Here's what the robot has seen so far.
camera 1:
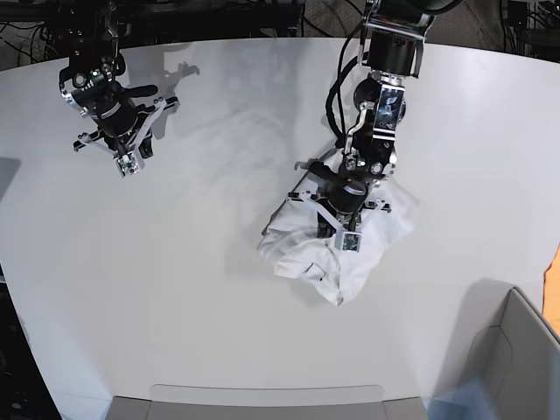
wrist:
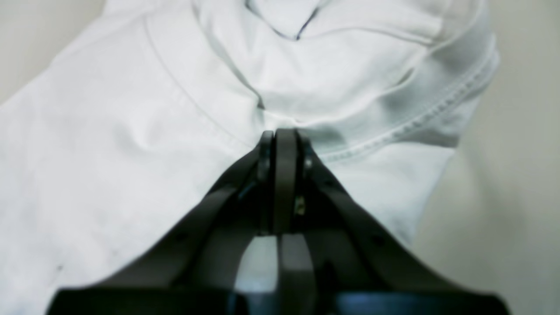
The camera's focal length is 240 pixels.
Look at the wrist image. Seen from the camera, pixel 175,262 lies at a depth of 5.4 cm.
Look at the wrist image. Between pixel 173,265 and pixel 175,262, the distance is 0.1 cm.
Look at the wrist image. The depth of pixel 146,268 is 5.2 cm.
